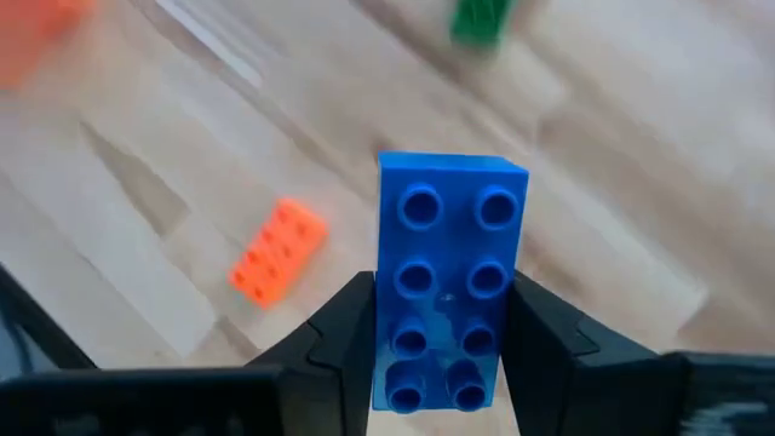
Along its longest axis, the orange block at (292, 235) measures 66 mm.
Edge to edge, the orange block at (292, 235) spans 37 mm.
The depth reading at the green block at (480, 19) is 237 mm.
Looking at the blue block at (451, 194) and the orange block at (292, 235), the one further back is the orange block.
